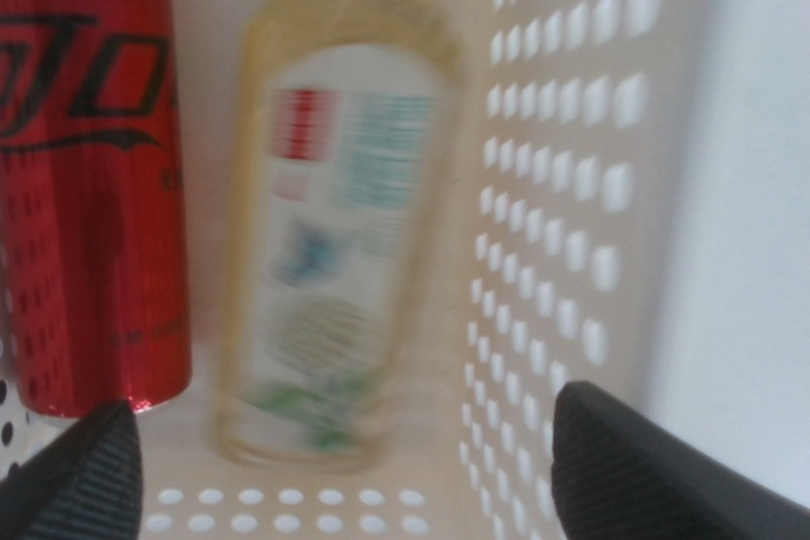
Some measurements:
**Question:** The red soda can at (83, 195) sits on which side of the fingers, left or right?
A) right
B) left
**Answer:** B) left

**Question:** Which way and how far, on each of its three axes, should the hand travel to reach the yellow-tea bottle at (338, 239)?
**Answer:** 0.2 cm to the left, 0.1 cm up and 10.2 cm forward

**Question:** What is the forward (approach-axis) distance from the jaw tips to the red soda can at (83, 195)?
A) 2.0 cm
B) 8.8 cm
C) 4.2 cm
D) 18.5 cm
**Answer:** B) 8.8 cm

